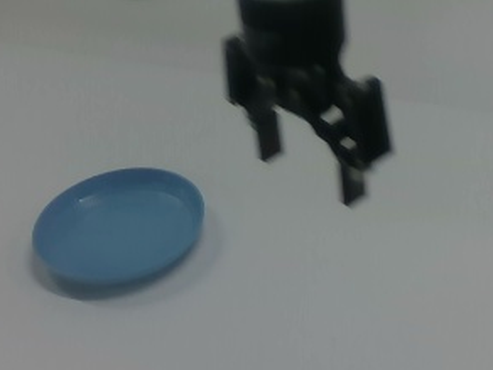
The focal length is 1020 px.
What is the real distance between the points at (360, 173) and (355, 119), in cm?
5.9
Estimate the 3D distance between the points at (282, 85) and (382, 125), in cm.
8.2
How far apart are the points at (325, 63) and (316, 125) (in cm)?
4.8
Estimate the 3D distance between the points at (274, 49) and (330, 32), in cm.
3.9
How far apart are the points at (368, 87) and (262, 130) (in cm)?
13.2
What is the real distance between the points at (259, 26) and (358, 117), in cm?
9.1
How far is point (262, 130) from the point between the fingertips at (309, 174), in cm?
5.1
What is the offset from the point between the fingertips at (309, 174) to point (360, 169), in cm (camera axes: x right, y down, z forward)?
3.3, -0.6, -5.1
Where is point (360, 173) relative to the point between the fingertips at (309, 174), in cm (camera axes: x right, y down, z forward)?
3.3, -0.3, -5.2
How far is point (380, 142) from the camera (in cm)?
71.5
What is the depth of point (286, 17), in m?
0.677
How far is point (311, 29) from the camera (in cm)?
68.4
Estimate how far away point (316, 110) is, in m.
0.721
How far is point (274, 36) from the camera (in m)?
0.687
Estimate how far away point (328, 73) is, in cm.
70.5
